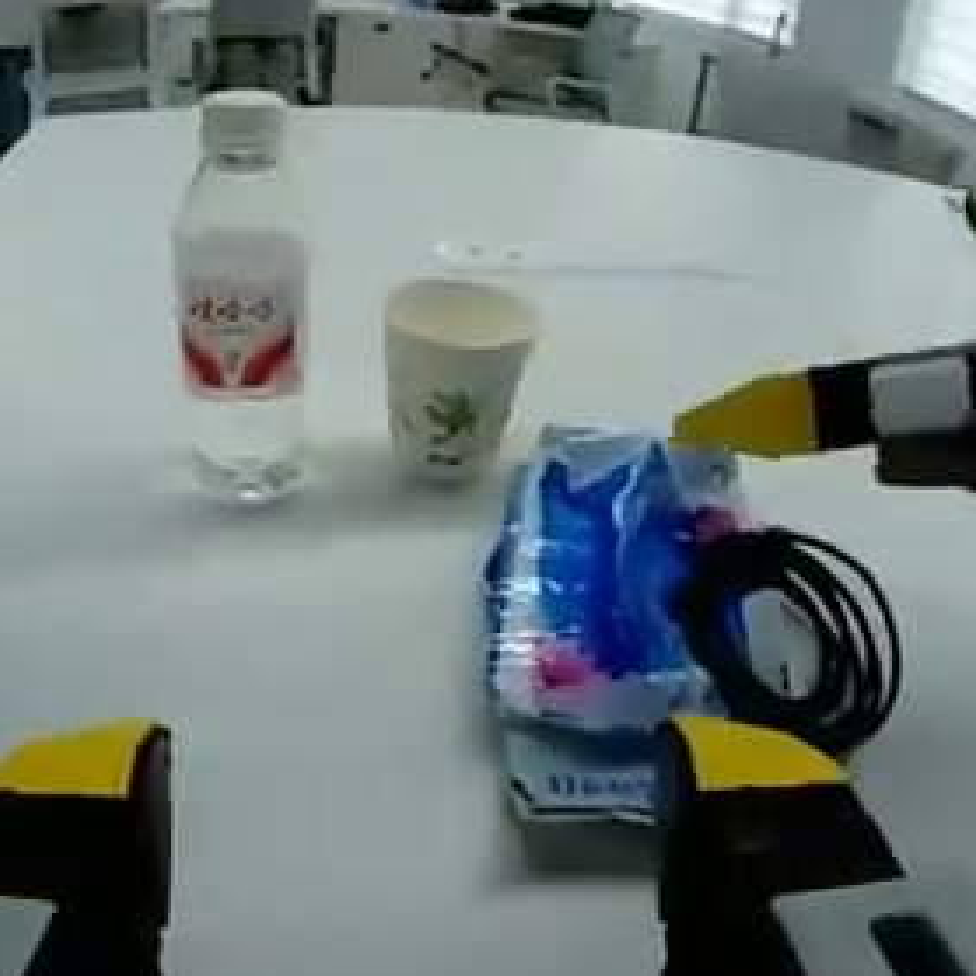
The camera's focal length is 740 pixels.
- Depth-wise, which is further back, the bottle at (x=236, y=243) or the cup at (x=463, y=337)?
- The cup is further.
